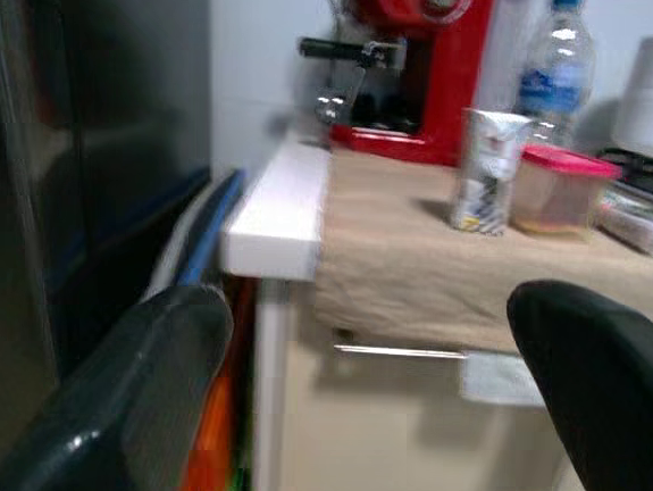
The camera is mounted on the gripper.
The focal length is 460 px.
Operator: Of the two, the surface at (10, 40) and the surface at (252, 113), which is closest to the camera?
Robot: surface at (10, 40)
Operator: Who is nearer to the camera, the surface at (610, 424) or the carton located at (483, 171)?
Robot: surface at (610, 424)
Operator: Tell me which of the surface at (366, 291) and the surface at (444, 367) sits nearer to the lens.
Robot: surface at (366, 291)
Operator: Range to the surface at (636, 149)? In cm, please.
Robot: 64.5
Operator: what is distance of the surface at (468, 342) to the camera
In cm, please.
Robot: 35.1
